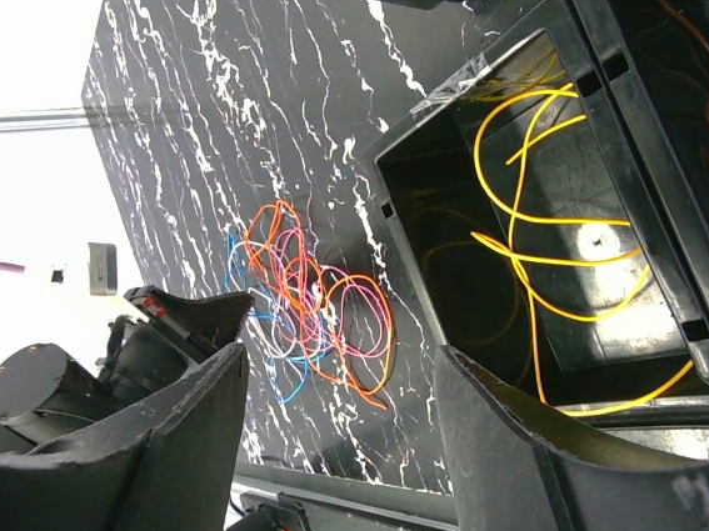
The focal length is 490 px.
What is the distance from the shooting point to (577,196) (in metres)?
0.25

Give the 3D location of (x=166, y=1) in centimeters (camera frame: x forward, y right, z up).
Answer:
(55.4, -21.2, 29.8)

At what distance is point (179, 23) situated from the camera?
543 millimetres

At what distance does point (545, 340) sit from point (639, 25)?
171mm

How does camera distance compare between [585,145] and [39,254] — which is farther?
[39,254]

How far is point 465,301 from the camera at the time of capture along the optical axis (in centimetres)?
25.9

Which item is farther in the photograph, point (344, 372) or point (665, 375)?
point (344, 372)

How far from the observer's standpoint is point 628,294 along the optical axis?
244mm

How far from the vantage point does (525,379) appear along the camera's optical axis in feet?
0.87

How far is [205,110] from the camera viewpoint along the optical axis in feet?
1.78

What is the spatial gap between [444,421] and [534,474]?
2.38 inches

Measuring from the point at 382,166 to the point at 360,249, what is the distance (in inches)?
6.01

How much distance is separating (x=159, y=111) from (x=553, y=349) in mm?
574

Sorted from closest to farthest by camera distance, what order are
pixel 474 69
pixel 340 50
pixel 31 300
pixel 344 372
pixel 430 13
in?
pixel 474 69 < pixel 430 13 < pixel 340 50 < pixel 344 372 < pixel 31 300

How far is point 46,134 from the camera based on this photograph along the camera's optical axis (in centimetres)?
91.1

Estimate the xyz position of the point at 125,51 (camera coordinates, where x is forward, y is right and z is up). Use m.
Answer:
(0.683, -0.320, 0.299)

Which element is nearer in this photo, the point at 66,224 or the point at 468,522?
the point at 468,522

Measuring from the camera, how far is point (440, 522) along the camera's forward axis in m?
0.41

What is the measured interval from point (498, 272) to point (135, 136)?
2.117ft

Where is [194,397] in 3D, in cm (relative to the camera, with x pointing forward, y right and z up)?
(9.4, -3.1, -2.6)

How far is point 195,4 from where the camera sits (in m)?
0.51

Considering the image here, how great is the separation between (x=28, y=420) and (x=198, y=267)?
0.38m

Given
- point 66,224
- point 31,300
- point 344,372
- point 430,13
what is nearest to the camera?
point 430,13
